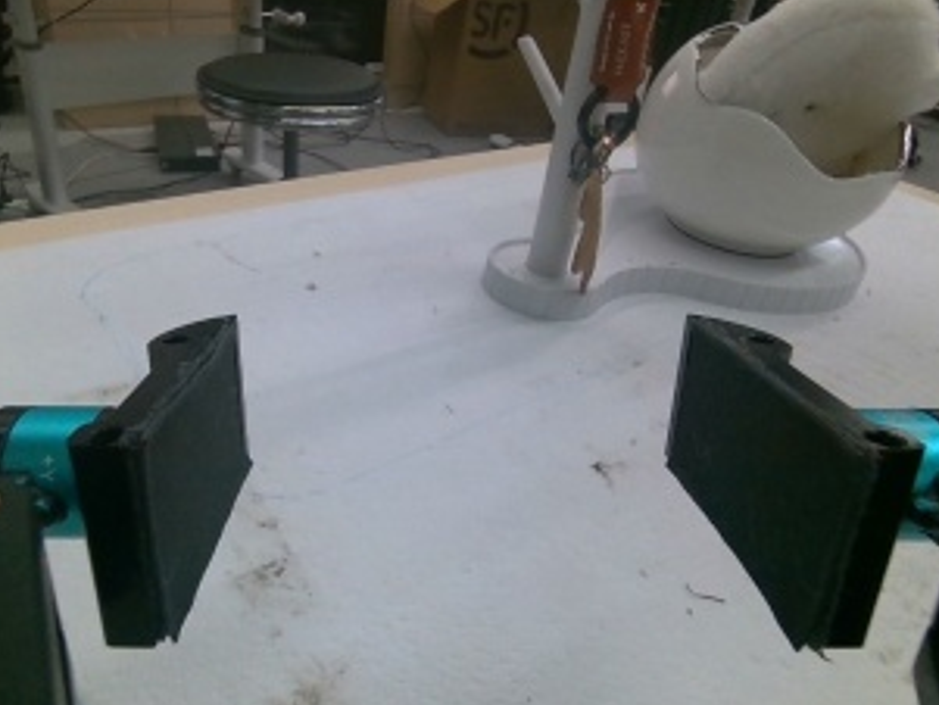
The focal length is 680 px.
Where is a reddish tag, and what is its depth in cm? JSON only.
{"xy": [625, 82], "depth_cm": 26.7}
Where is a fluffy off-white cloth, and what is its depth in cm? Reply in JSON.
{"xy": [834, 67], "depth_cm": 31.4}
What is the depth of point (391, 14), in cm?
267.0
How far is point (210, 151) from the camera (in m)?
2.086
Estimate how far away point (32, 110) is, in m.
1.529
